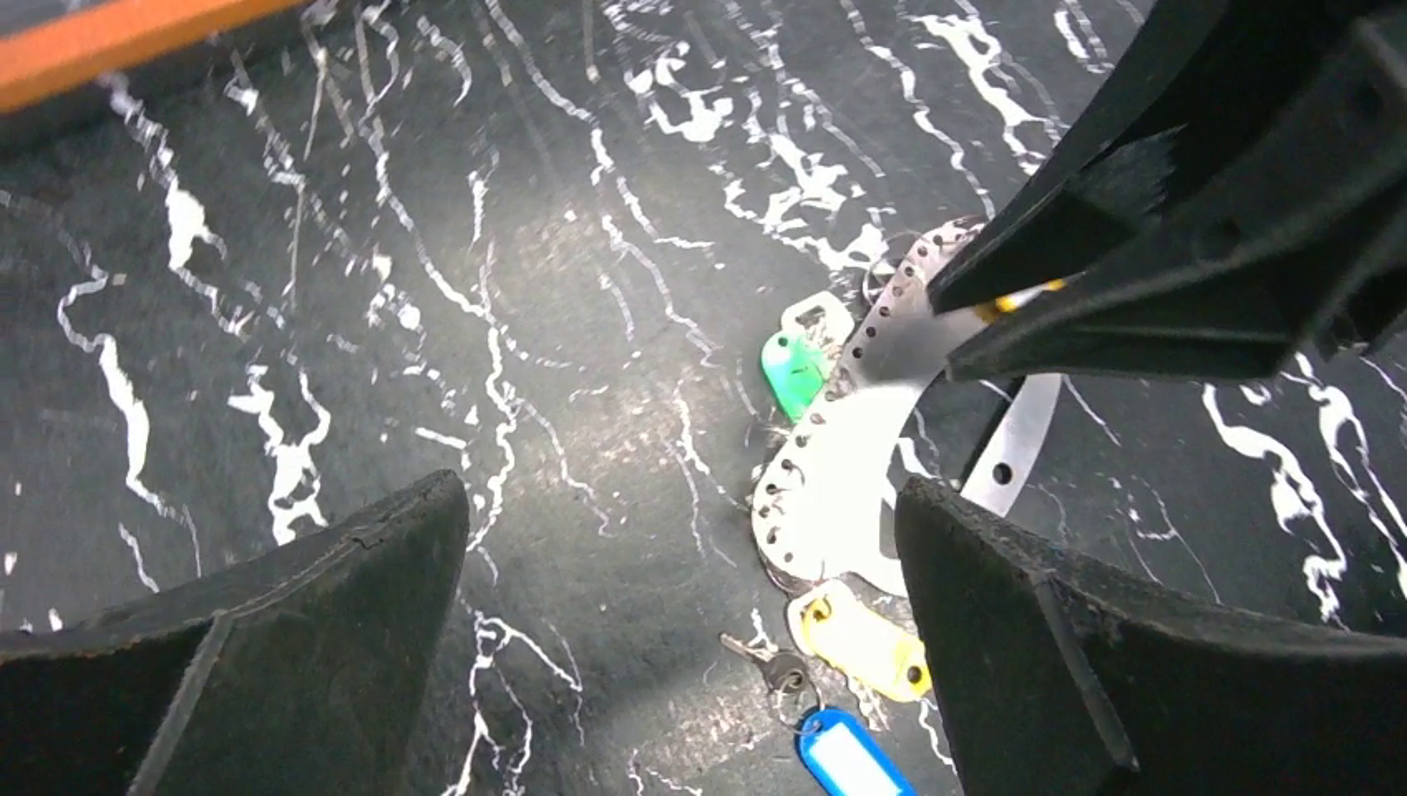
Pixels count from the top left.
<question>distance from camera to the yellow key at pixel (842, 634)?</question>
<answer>About 0.245 meters from the camera.</answer>
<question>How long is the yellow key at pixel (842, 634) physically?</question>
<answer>Maybe 0.054 meters.</answer>
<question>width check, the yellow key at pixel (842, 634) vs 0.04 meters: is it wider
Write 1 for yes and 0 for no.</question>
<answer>0</answer>
